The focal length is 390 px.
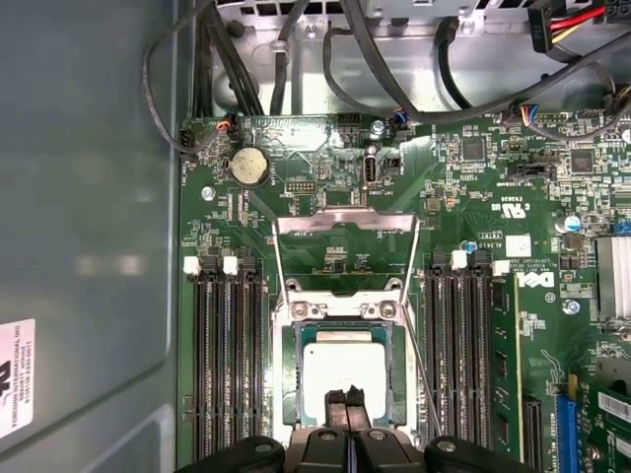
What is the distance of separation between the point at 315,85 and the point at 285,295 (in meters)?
0.127

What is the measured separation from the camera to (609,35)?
218 mm

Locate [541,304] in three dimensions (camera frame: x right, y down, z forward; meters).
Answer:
(0.121, 0.033, 0.206)

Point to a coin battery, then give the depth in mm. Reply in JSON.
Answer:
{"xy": [247, 166], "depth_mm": 212}

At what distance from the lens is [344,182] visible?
215 millimetres

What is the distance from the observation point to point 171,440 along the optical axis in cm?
20.8

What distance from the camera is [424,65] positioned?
23.1cm

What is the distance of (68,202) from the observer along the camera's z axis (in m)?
0.130

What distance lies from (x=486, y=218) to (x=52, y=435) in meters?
0.210

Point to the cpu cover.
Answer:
(346, 223)

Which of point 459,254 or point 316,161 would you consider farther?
point 316,161

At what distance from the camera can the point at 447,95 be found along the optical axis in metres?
0.229

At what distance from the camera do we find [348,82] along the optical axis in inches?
9.18

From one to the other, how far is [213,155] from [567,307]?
0.684 ft

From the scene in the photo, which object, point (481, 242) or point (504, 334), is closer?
point (504, 334)

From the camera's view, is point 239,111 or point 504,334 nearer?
point 504,334

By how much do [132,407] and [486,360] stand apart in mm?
172

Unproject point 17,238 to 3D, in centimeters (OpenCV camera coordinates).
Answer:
(-8.3, -0.1, 10.8)

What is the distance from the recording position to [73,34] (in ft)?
0.434
